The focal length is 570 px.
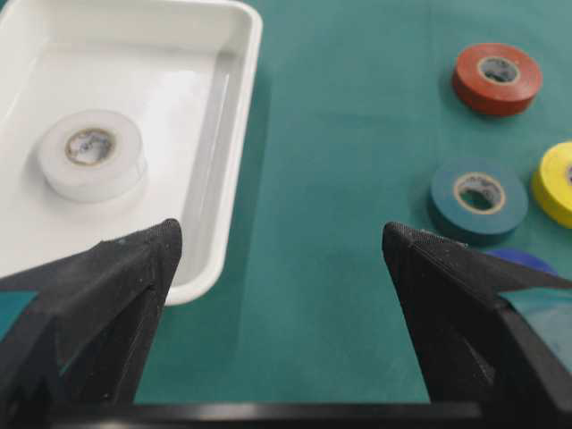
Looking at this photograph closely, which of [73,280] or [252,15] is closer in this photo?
[73,280]

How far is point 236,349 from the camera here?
366 millimetres

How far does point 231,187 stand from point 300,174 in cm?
7.8

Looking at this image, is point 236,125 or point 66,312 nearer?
point 66,312

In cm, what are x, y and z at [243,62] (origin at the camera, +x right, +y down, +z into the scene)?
(-2.8, -12.3, 47.5)

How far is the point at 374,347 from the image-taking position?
37.0cm

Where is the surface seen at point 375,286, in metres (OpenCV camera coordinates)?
(0.068, 0.053, 0.395)

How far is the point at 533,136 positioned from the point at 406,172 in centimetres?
12.2

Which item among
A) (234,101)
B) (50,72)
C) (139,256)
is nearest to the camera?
(139,256)

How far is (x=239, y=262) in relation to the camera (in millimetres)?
403

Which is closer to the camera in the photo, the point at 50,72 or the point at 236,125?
the point at 236,125

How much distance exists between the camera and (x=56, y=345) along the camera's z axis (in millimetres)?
90

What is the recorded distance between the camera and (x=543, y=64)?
0.54 metres

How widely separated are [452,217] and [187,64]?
272 mm

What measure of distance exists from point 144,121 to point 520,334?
1.392 feet

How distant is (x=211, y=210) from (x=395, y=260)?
0.27 meters

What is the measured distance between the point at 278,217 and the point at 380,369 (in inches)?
5.20

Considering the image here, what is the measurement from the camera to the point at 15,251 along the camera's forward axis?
40.1 centimetres

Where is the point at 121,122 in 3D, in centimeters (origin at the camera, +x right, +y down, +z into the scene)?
(-12.1, -6.7, 44.1)

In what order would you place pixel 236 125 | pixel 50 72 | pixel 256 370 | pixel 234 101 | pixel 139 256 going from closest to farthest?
pixel 139 256, pixel 256 370, pixel 236 125, pixel 234 101, pixel 50 72

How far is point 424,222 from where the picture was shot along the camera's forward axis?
0.43m

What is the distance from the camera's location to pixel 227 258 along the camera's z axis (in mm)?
404

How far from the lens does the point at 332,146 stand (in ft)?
1.53
